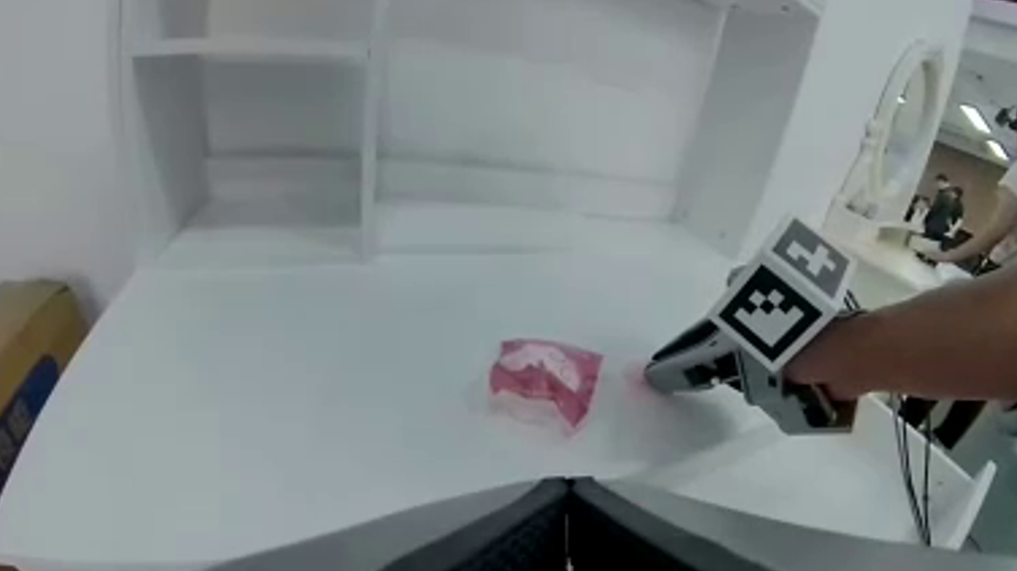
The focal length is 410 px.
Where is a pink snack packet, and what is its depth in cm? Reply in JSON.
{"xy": [547, 377], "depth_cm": 32.8}
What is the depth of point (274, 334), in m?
0.339
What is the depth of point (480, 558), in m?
0.065
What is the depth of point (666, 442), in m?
0.333
